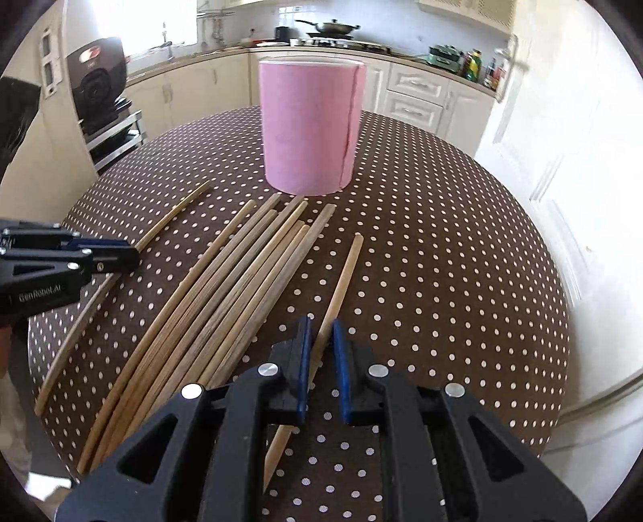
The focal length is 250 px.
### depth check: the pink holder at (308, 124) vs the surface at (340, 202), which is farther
surface at (340, 202)

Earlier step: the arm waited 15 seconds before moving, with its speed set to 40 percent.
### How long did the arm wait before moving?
The arm waited 15 seconds before moving.

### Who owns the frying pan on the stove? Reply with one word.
Unknown

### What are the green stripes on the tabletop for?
It has white dots, not green stripes.

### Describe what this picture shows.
Gripper jaws reach over a round table holding wooden sticks and a pink cup, with kitchen cabinets and a stove in the background.

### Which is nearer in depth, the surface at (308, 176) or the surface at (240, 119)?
surface at (308, 176)

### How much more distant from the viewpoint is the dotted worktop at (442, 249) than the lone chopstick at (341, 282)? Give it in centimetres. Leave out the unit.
2.8

